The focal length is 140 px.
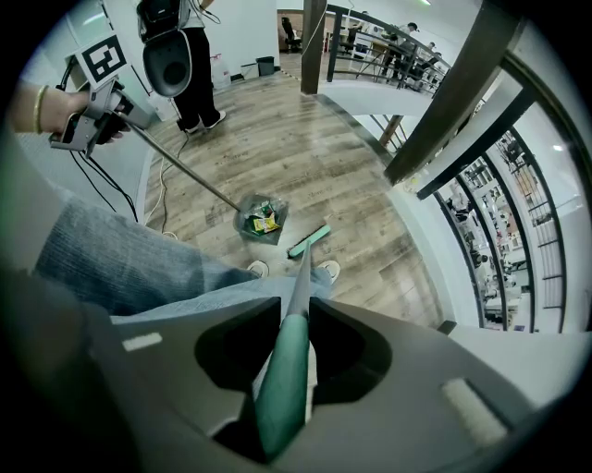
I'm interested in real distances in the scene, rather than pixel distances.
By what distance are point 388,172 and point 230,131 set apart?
1338mm

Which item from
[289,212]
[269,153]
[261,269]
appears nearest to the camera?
[261,269]

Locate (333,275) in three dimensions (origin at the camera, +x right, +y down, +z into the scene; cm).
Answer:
(19.1, 22.8, 69.1)

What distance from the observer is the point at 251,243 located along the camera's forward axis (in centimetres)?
74.3

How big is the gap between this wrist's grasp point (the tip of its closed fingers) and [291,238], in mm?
647

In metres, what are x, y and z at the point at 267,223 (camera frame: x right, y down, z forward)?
(-0.154, -0.046, 0.742)

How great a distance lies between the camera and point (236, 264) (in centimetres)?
70.8

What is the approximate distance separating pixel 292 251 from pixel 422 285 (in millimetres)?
841

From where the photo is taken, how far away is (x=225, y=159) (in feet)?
3.03

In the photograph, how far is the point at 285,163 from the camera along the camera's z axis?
0.90m

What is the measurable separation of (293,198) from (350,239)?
40.8cm

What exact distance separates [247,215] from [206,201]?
33.1 cm

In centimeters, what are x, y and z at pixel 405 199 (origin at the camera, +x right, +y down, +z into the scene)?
(68.1, -20.3, 73.2)

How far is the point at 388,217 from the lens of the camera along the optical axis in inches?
31.28

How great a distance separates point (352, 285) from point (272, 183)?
2.498ft

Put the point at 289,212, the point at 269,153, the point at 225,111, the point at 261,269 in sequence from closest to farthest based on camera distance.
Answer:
1. the point at 261,269
2. the point at 289,212
3. the point at 269,153
4. the point at 225,111

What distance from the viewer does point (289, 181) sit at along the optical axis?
86.0 cm

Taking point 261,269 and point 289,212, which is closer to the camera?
point 261,269

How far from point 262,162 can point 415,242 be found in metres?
1.17

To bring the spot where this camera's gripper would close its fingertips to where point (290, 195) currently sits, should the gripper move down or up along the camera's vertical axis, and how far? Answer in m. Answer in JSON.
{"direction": "up", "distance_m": 0.273}

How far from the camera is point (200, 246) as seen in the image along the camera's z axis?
734 mm

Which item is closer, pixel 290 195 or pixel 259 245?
pixel 259 245

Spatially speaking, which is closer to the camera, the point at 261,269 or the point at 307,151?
the point at 261,269

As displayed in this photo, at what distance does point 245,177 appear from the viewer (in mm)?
869

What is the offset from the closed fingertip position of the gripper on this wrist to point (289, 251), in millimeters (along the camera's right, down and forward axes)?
(-32, 53, 625)

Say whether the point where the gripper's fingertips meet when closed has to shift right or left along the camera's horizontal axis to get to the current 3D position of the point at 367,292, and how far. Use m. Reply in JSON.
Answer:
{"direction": "right", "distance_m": 0.389}

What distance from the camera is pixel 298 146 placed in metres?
0.95
